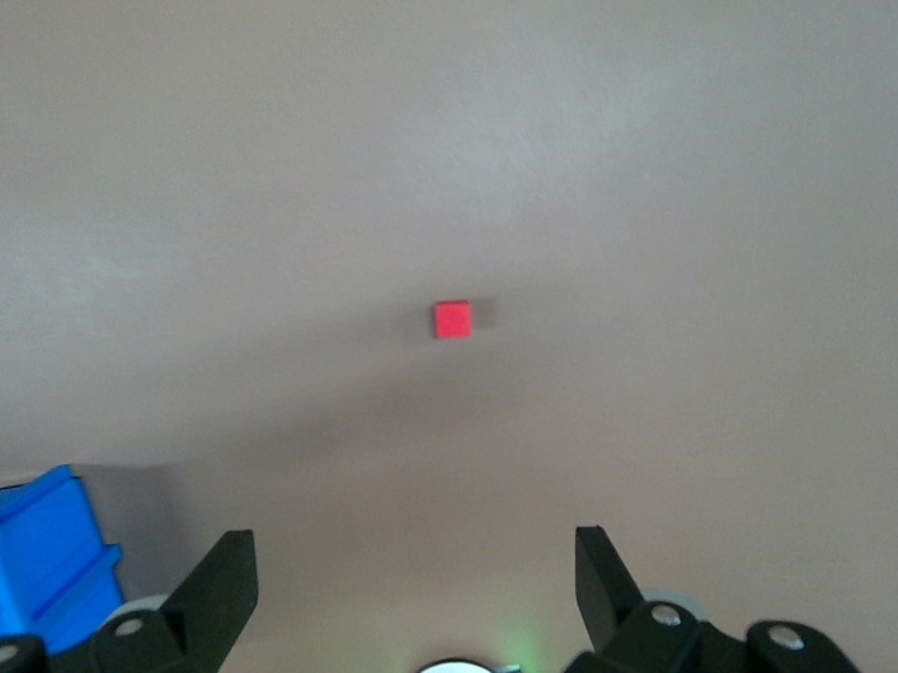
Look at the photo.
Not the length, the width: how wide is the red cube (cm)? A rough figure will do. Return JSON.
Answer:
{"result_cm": 4}
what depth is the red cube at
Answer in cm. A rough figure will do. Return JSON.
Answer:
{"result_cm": 59}
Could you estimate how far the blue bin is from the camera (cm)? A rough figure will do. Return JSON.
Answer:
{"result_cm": 60}
